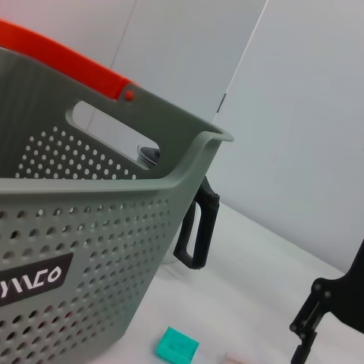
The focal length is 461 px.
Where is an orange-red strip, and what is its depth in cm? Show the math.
Pixel: (56, 55)
Endpoints: (44, 63), (54, 41)
Apparent size = √((54 - 44)² + (63 - 41)²) = 24 px
Real size ≈ 2.3 cm
Depth = focal length × real size / apparent size = 461 × 2.3 / 24 = 44.2 cm
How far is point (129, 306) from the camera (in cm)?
35.4
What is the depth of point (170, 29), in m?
0.667
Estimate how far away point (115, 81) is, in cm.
42.4
